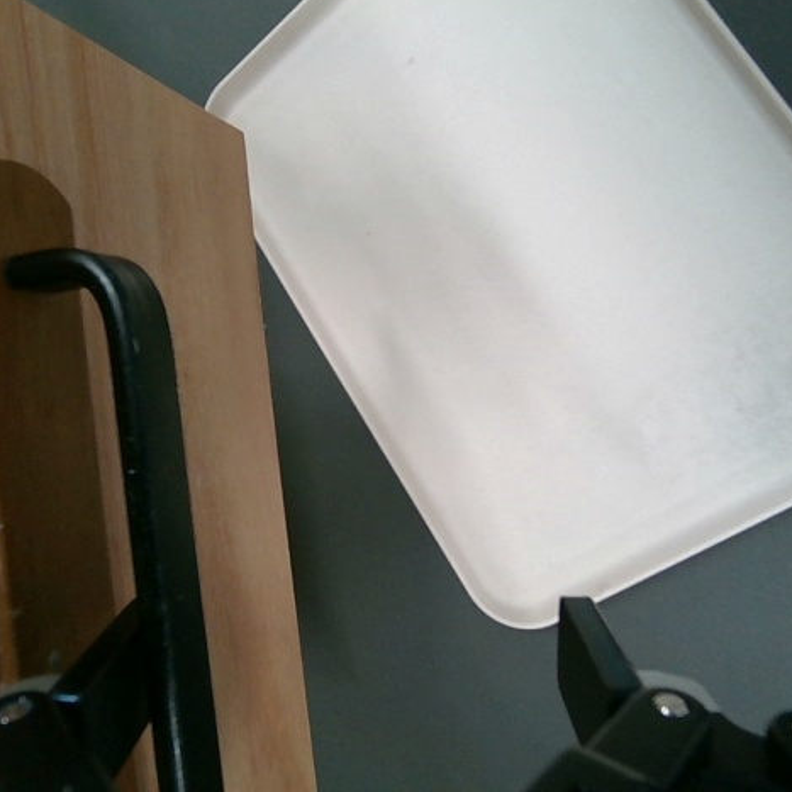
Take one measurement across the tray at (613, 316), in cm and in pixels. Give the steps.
Actual size ≈ 27.4 cm
Edge pixels: (342, 379), (789, 112)
Apparent size = √((789 − 342)² + (379 − 112)²) = 521 px
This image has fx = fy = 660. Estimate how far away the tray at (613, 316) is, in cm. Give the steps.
Depth = focal length × actual size / apparent size = 660 × 27.4 / 521 = 34.7 cm
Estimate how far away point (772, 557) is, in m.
0.330
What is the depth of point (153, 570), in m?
0.123
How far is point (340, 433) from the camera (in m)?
0.413
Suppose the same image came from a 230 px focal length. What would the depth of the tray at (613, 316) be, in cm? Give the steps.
Depth = focal length × actual size / apparent size = 230 × 27.4 / 521 = 12.1 cm
